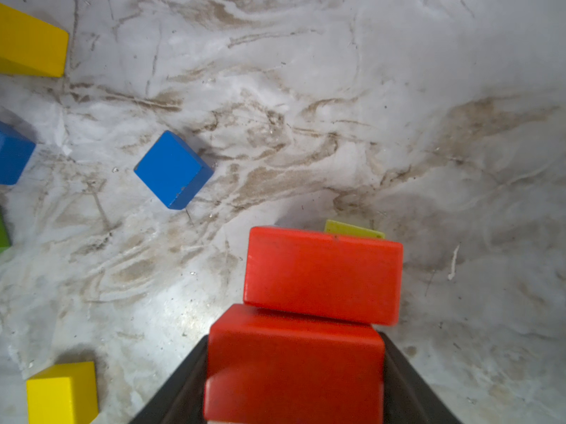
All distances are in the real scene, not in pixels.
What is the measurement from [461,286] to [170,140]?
17.4 cm

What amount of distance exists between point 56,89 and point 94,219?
8.6 centimetres

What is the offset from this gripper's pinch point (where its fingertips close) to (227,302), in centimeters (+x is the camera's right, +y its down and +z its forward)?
(-3.5, 0.0, 4.7)

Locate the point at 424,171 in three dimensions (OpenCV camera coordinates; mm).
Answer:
(79, -21, 128)

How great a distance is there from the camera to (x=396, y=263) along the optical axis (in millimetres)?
87

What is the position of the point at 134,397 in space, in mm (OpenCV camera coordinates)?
(-89, 104, 148)

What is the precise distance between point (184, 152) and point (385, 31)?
131 mm

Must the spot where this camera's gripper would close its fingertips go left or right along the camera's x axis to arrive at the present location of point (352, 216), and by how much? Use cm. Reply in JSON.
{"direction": "right", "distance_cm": 3.6}

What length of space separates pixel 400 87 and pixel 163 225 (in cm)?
15.9

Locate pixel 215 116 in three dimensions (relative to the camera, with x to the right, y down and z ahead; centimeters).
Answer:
(-4.1, -5.5, 14.7)

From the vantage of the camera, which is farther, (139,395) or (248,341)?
(139,395)

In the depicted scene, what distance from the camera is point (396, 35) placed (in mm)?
133

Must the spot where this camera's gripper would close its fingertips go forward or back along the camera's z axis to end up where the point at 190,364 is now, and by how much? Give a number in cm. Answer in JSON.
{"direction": "back", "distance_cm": 1.7}

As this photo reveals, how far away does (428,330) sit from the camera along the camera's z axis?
0.410ft

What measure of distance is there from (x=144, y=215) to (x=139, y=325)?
62 millimetres

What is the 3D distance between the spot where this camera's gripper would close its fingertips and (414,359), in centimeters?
7.9

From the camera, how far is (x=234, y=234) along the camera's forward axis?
14.3cm

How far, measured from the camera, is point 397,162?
0.13 m

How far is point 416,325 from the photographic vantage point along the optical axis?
0.413 feet

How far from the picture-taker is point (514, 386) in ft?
0.39

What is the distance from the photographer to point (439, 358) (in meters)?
0.12

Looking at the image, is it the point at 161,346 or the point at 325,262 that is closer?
the point at 325,262

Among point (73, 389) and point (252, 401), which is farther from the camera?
point (73, 389)

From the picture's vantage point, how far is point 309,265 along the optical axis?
0.09 meters
